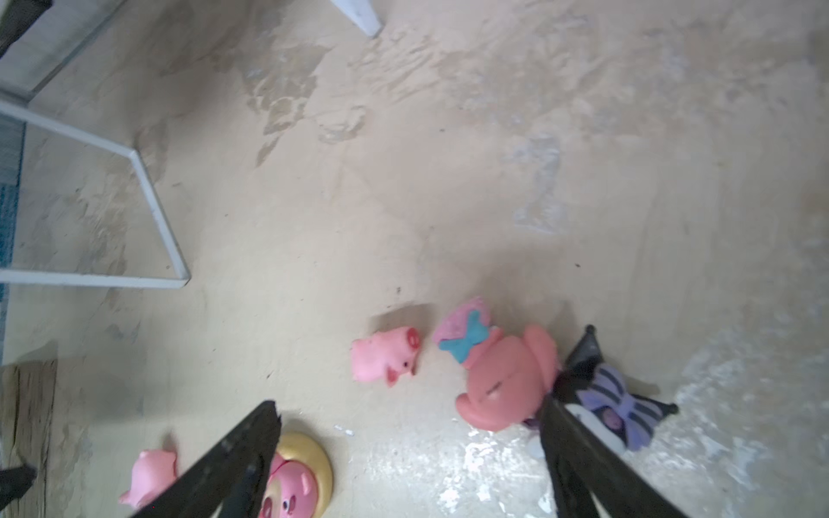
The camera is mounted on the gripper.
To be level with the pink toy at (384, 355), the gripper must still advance 6.6 centimeters.
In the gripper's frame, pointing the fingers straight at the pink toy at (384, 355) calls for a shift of 1.3 centimeters to the left and 3.8 centimeters down.
